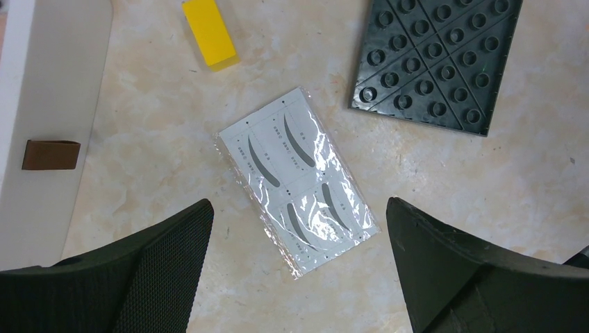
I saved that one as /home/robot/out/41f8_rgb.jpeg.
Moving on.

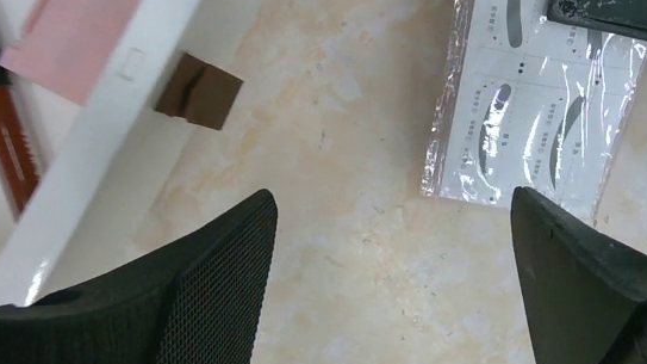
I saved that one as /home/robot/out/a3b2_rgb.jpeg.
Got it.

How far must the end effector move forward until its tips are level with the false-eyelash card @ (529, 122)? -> 7.8 cm
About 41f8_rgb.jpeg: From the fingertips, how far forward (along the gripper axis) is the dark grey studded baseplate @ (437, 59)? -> 16.0 cm
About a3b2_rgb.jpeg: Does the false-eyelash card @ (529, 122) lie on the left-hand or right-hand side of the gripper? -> Right
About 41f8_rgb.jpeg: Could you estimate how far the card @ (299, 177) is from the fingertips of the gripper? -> 12.1 cm
